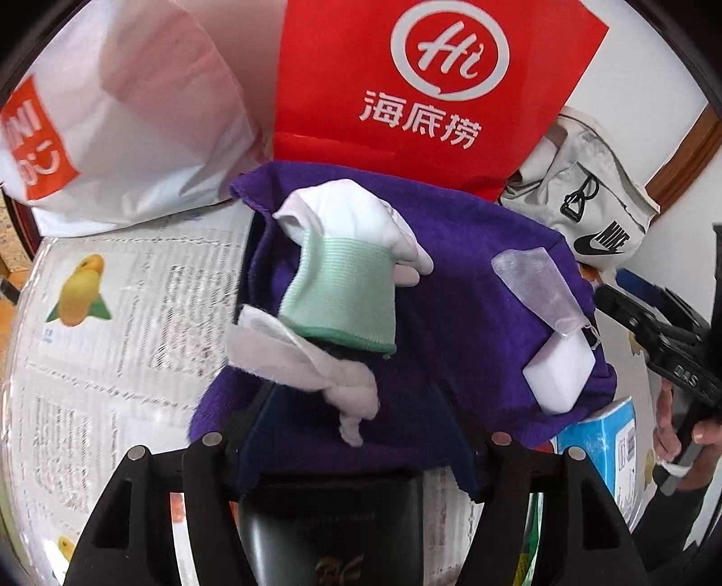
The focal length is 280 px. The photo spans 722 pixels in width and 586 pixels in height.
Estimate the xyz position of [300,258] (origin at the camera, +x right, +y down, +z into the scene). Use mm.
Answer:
(-40, -38, 189)

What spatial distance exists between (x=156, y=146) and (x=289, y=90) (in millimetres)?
101

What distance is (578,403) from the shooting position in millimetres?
174

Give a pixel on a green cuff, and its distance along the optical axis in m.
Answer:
(347,243), 0.145 m

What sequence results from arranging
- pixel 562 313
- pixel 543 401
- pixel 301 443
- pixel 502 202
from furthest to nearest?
pixel 502 202, pixel 562 313, pixel 543 401, pixel 301 443

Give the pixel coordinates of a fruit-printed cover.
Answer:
(113, 315)

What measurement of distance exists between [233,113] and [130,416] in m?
0.223

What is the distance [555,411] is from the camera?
0.554 ft

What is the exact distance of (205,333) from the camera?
159 millimetres

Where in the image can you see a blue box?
(604, 442)

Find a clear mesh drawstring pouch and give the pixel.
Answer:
(532, 284)

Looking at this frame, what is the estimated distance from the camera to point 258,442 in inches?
3.13

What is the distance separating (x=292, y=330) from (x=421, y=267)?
108 millimetres

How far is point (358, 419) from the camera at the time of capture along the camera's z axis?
13.7cm

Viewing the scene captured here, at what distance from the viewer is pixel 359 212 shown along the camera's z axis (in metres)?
0.142

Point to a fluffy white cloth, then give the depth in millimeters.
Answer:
(288, 356), 121 millimeters

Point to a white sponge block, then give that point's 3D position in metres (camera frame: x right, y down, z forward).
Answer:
(560,374), at (0.158, 0.048, 0.170)

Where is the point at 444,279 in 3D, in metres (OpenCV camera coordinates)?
(0.071, -0.028, 0.218)

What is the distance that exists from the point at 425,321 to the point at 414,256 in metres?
0.056

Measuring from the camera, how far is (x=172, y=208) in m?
0.164

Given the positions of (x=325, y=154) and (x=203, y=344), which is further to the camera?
(x=325, y=154)

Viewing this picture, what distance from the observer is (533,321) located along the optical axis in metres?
0.225

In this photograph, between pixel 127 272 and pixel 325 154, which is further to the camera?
pixel 325 154
